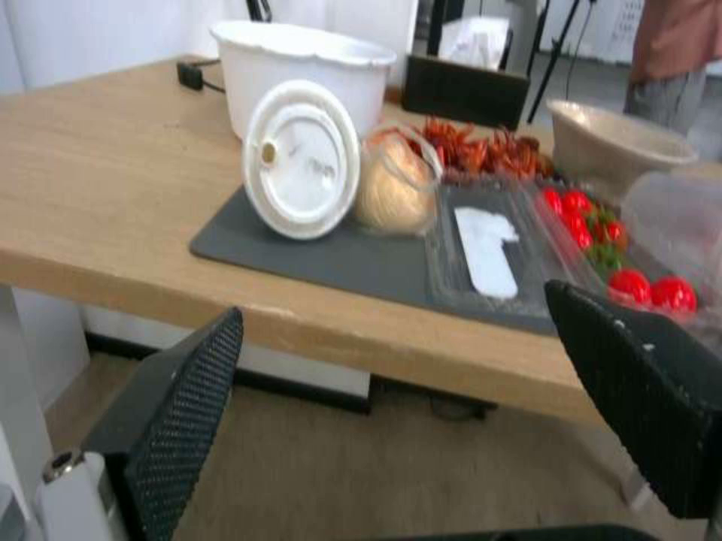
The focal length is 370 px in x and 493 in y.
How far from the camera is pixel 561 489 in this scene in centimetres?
106.1

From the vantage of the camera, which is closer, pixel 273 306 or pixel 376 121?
pixel 273 306

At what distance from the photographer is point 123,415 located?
75mm

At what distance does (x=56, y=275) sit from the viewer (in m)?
0.23

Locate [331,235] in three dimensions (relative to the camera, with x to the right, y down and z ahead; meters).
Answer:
(-0.027, -0.027, 0.298)

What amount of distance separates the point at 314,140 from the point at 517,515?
39.75 inches

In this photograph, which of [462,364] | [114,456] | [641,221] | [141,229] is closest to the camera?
[114,456]

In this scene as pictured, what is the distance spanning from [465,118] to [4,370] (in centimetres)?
72.5

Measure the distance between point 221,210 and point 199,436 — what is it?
0.23 meters

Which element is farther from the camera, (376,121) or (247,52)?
(376,121)

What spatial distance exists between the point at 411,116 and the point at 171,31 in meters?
0.55

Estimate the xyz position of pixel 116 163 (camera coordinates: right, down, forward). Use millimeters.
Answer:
(-237, -84, 346)

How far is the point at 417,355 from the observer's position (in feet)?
0.72

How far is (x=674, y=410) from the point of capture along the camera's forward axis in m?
0.07

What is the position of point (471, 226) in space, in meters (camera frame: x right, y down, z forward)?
(0.098, -0.037, 0.338)

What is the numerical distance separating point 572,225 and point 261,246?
262mm

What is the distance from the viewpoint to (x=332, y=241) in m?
0.29

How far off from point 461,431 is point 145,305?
107.7cm

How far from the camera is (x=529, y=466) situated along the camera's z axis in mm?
1099

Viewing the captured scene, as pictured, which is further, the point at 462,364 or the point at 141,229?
the point at 141,229

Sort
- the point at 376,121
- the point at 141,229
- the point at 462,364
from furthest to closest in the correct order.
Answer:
the point at 376,121 > the point at 141,229 > the point at 462,364

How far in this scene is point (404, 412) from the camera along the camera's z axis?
1.17m

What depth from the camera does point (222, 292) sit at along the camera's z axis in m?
0.23
